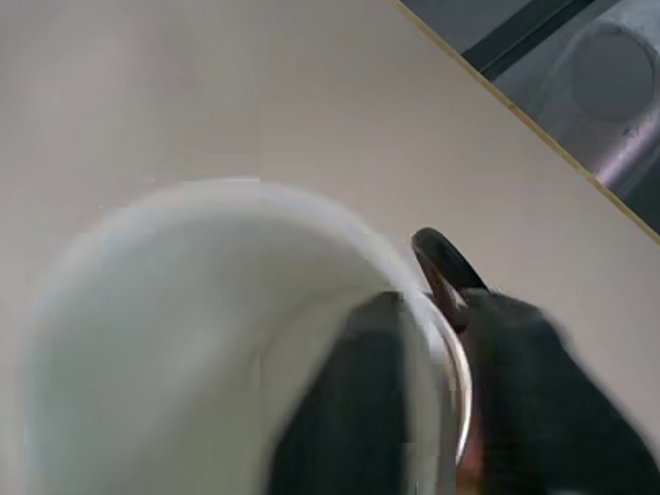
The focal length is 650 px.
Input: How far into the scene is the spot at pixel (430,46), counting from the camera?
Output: 30.2 centimetres
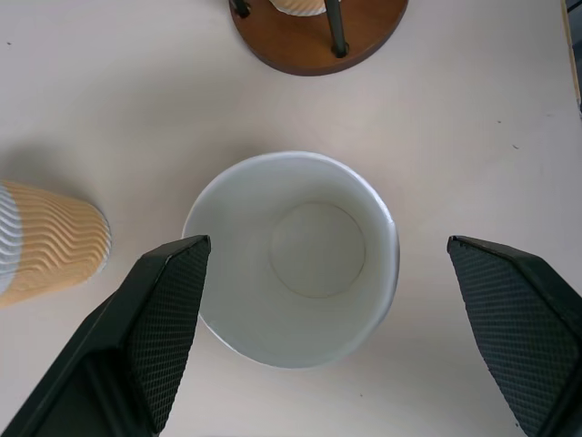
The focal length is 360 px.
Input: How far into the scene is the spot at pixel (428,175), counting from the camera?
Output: 20.2 centimetres
